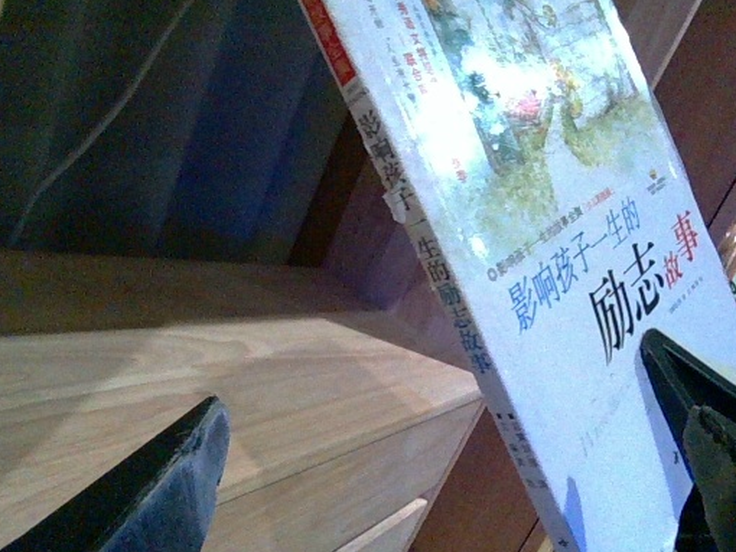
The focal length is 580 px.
Operator: Report the depth value at the book at <549, 281>. Give it in millimeters.
Robot: Close to 165 mm.
Operator: Estimate the distance between the camera and pixel <541, 276>. Give it in millimeters.
Robot: It's roughly 163 mm from the lens.
Operator: What distance separates pixel <651, 59> from the camera in millimeters?
Robot: 505 mm.
